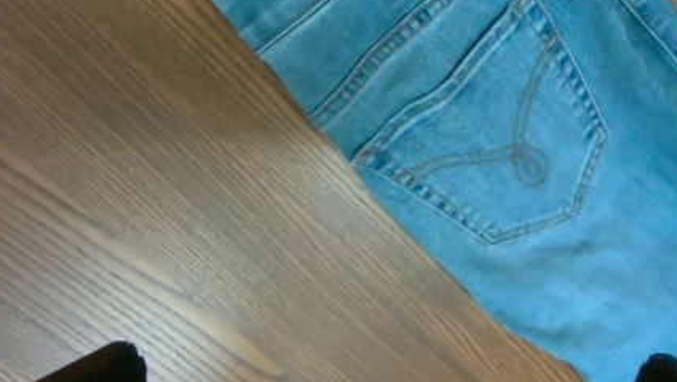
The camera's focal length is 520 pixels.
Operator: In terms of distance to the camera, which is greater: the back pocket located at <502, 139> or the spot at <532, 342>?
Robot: Farther: the spot at <532, 342>
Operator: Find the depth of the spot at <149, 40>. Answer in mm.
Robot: The spot at <149, 40> sits about 324 mm away.
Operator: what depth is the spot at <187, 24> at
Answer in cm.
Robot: I'd estimate 32.3 cm.
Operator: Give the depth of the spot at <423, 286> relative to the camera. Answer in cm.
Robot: The depth is 36.8 cm.
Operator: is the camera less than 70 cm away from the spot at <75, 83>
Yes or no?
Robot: Yes.
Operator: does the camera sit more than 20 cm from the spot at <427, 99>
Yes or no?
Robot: Yes.
